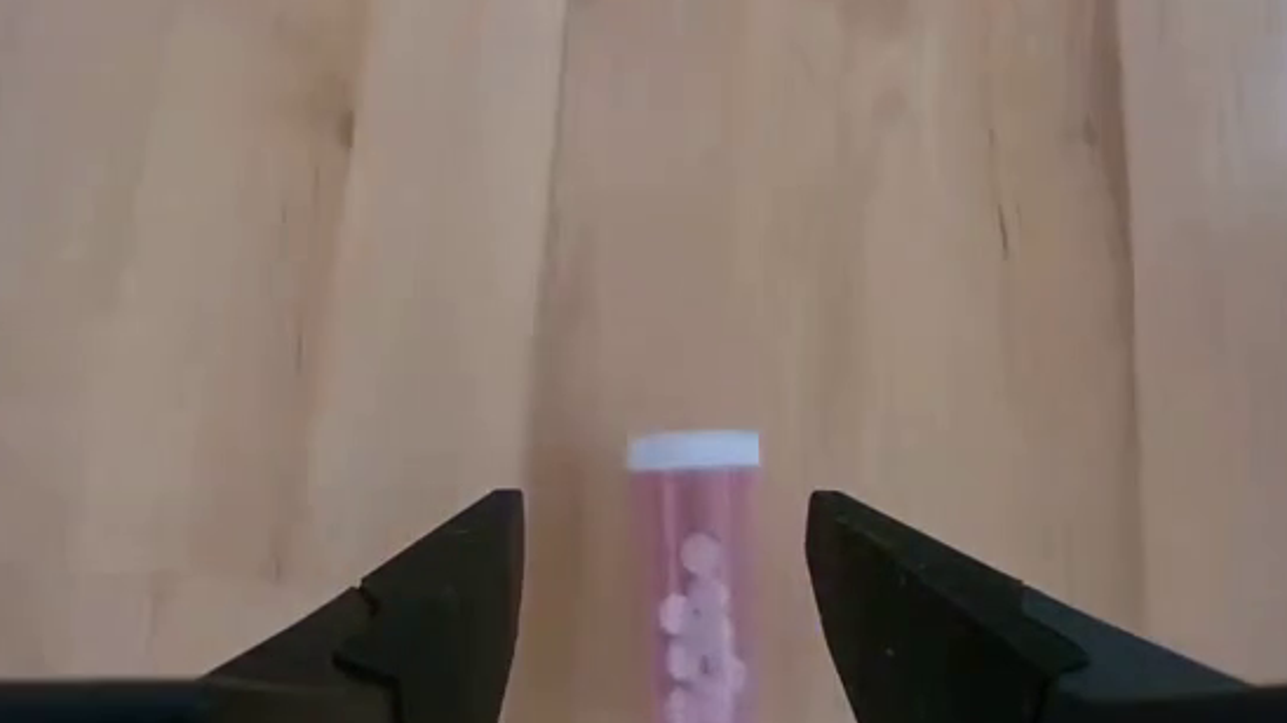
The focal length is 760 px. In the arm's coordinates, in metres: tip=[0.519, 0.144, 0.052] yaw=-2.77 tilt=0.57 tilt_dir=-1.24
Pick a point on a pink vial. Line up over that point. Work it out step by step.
Pink vial: at (696, 595)
Going straight down, the gripper lands at: (651, 527)
Error right in the image ≈ 0.009 m
Error up in the image ≈ -0.014 m
Image right, in the arm's axes = (cos(yaw), sin(yaw)) = (cos(-2.77), sin(-2.77)) = (-0.932, -0.363)
Image up, in the arm's axes = (-sin(yaw), cos(yaw)) = (0.363, -0.932)
Move = error right × image right + error up × image up = 0.009 × (-0.932, -0.363) + (-0.014) × (0.363, -0.932) = (-0.013, 0.010) m
Goal = tip + move = (0.519, 0.144) + (-0.013, 0.010) = (0.506, 0.154) m
Distance to move = √((-0.013)² + 0.010²) = 0.016 m
Already lined up (within 0.02 m)? 0.016 < 0.02, so yes
